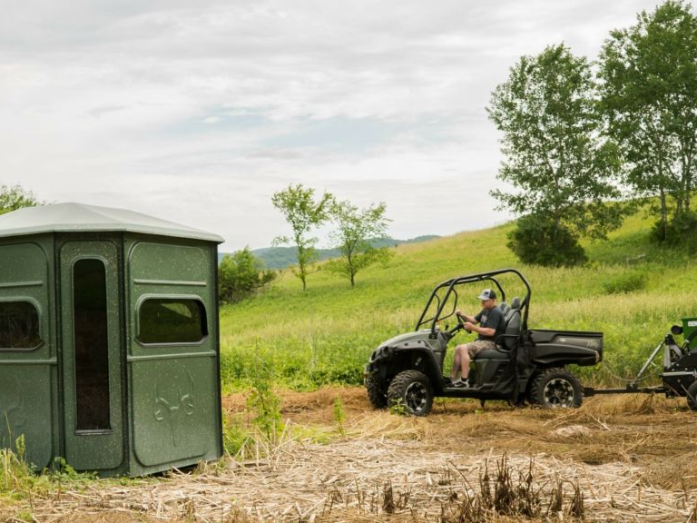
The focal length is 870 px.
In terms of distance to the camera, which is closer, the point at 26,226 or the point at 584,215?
the point at 26,226

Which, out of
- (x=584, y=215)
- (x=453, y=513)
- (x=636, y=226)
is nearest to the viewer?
(x=453, y=513)

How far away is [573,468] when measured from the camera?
7189mm

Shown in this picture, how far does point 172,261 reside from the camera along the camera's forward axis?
7.86 metres

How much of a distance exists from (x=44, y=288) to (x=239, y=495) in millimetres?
2405

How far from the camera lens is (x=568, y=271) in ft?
134

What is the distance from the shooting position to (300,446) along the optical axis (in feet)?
28.3

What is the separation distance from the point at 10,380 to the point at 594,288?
31.7 m

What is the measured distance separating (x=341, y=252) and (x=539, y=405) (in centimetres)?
4144

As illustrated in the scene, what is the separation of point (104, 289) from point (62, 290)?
0.60 meters

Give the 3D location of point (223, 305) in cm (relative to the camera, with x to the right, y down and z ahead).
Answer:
(-745, 263, 5222)

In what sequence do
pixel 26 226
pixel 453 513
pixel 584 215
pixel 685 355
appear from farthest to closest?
pixel 584 215 → pixel 685 355 → pixel 26 226 → pixel 453 513

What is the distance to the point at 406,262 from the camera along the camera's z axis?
62.1 m

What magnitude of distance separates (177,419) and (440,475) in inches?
94.8

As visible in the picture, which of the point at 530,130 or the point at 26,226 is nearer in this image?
the point at 26,226

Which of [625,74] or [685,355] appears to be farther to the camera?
[625,74]

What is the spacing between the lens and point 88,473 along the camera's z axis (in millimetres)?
7272

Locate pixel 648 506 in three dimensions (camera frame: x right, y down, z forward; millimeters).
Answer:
(2069, 1687, 5999)

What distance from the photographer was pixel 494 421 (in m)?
10.5

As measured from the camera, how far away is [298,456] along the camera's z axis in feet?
27.0

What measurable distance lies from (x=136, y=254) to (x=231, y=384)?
1015 cm

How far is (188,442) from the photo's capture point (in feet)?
26.0

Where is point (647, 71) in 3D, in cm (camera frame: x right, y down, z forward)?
(1580, -1004, 4594)
